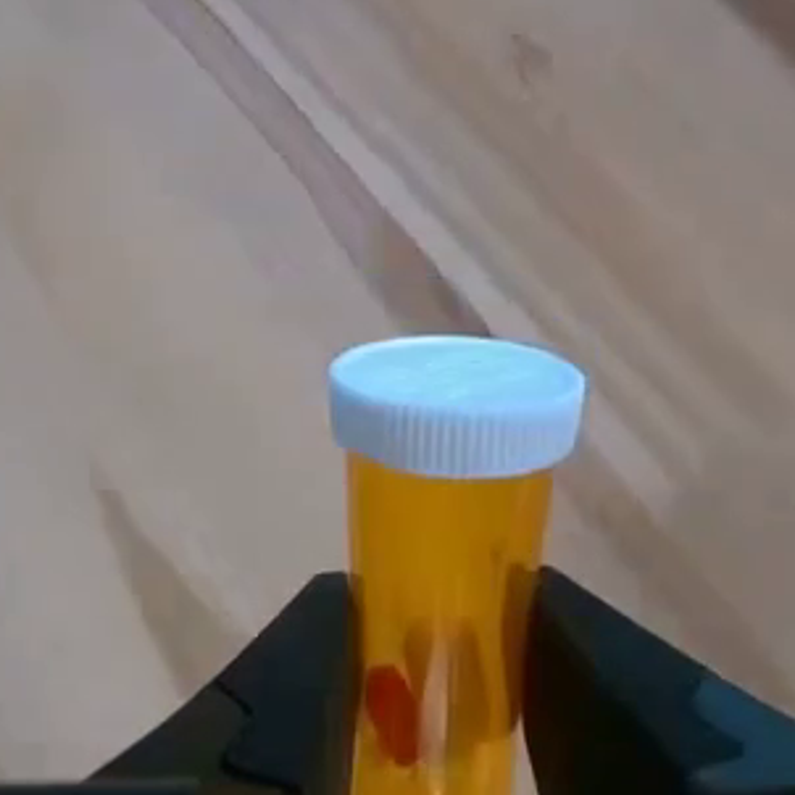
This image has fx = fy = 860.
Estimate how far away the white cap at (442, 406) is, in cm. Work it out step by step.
Physical size ≈ 2.5 cm
Edge pixels: (330, 406), (583, 406)
Apparent size = 583 − 330 = 253 px
Depth = focal length × physical size / apparent size = 860 × 2.5 / 253 = 8.5 cm
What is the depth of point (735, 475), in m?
0.183
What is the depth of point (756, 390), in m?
0.183
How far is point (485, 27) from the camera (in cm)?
21.1
